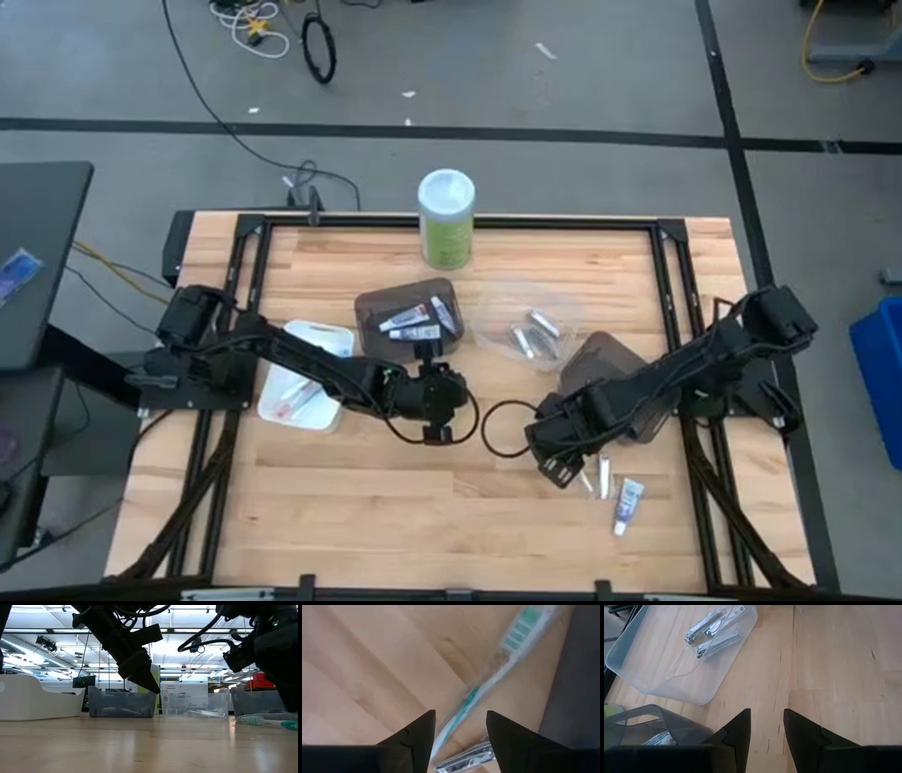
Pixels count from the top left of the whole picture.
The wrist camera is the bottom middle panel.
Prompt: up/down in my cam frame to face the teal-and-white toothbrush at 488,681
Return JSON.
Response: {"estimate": "up"}

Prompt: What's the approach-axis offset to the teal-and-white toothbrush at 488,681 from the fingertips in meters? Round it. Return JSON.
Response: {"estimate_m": 0.03}

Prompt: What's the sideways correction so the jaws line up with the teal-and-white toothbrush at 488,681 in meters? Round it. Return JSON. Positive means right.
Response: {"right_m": 0.02}

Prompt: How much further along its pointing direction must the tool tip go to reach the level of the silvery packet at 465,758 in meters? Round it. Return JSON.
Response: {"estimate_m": 0.03}

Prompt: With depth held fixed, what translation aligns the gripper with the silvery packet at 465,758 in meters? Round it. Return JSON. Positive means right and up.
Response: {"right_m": 0.01, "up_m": -0.07}

